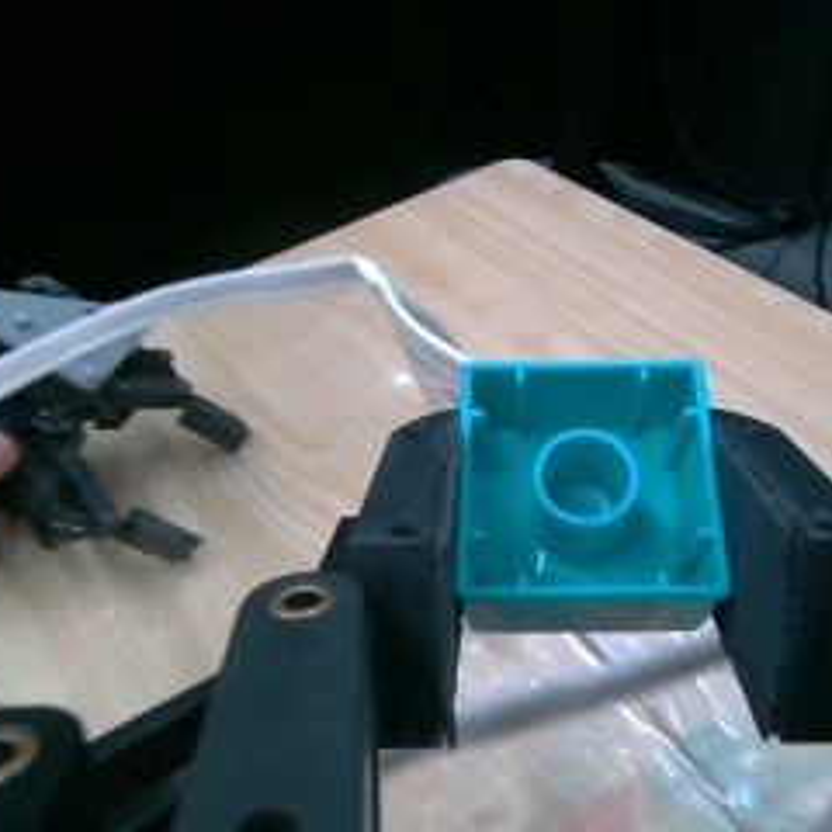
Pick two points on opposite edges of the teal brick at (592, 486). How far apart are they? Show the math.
True span ≈ 3.6 cm
Endpoints: (592, 362), (592, 629)
Apparent span = 629 - 362 = 267 px
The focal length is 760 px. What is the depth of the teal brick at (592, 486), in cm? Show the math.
Distance from the camera = focal length * true span / apparent span = 760 * 3.6 / 267 = 10.2 cm
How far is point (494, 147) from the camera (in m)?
1.71
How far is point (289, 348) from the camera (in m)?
0.53
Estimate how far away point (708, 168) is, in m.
1.67
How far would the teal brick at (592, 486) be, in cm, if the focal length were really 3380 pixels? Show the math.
Distance from the camera = focal length * true span / apparent span = 3380 * 3.6 / 267 = 45.6 cm
